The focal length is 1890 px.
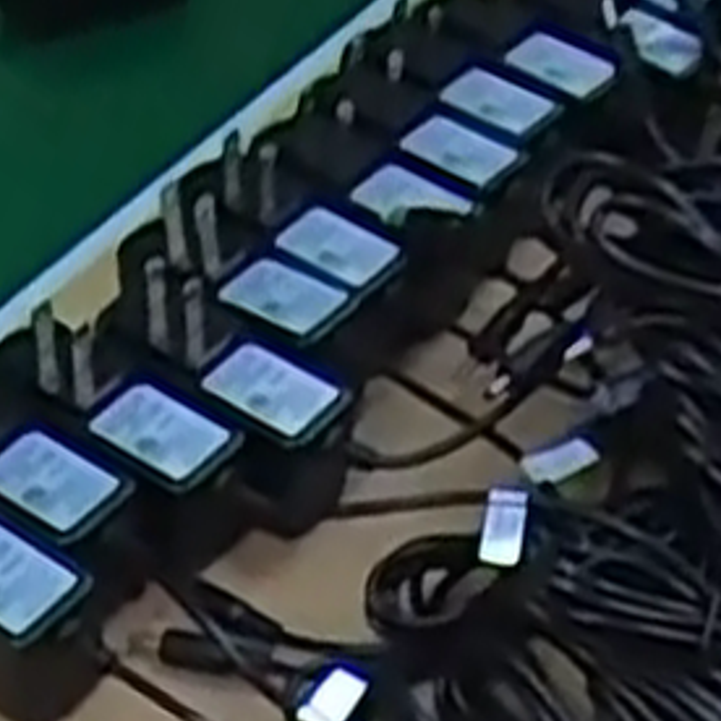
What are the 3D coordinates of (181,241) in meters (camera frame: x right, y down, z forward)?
(-0.049, -0.033, 0.521)

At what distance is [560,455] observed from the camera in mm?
475

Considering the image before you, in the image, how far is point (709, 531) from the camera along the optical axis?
18.07 inches

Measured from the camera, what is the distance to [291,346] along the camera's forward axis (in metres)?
0.49

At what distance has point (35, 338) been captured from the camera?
48.5 centimetres

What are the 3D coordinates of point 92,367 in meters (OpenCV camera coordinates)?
(-0.068, 0.002, 0.479)

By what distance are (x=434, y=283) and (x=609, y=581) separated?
147 millimetres

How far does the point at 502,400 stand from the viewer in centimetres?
46.9

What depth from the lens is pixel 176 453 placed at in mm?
468

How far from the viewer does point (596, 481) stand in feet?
1.62

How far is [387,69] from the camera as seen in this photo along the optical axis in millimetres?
575

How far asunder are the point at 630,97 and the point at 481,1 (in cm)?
7.3

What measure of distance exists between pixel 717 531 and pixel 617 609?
0.05m

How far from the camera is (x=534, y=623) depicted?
43.9 cm

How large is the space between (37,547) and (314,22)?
575 millimetres

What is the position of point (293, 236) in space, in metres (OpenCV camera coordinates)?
(-0.019, -0.035, 0.536)
